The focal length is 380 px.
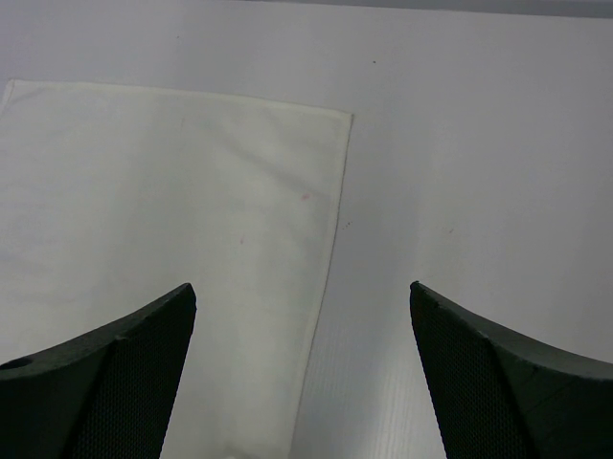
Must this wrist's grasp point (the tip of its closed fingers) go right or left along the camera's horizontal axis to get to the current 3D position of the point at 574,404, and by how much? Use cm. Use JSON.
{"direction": "right", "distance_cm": 4.3}

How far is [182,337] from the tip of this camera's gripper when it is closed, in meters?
0.048

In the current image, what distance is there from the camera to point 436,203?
396 millimetres

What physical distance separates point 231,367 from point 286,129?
10.70 inches

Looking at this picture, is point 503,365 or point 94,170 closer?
point 503,365

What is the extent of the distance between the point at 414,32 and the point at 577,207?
26.5 cm

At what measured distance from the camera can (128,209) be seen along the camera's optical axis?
44.5 centimetres

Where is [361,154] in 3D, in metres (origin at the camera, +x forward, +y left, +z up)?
(0.419, -0.064, 0.085)

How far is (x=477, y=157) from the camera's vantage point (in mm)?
400

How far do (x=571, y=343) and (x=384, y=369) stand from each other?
0.580 feet

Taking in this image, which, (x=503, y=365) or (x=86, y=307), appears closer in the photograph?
(x=503, y=365)

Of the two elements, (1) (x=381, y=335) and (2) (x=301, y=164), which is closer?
(1) (x=381, y=335)

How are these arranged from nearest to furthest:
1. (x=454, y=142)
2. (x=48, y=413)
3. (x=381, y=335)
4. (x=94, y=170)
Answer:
(x=48, y=413) → (x=381, y=335) → (x=454, y=142) → (x=94, y=170)

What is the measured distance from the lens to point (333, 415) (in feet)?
1.202

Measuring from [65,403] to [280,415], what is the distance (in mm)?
344

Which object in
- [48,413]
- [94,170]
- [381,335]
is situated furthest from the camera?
[94,170]

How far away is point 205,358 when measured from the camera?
0.396 m

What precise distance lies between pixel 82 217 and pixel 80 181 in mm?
48

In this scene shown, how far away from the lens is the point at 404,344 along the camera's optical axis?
37.1cm

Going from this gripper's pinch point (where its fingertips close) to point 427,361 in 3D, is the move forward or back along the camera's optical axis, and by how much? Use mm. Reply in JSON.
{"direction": "back", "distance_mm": 26}

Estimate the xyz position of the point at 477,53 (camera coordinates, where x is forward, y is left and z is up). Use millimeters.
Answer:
(425, -198, 204)

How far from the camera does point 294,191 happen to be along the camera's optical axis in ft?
1.381

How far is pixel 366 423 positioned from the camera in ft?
1.184

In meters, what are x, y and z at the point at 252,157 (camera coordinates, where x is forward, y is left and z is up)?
(0.437, 0.061, 0.085)

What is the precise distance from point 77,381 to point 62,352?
12mm

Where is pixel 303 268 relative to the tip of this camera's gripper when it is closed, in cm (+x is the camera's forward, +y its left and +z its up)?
(25.3, 0.0, -2.0)

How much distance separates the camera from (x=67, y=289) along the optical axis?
1.427 feet
